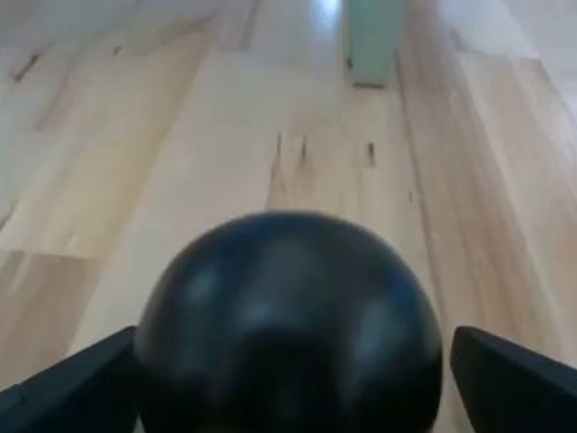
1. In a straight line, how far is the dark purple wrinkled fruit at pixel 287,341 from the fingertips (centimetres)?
Right now, the dark purple wrinkled fruit at pixel 287,341 is 3.8 centimetres from the gripper tips.
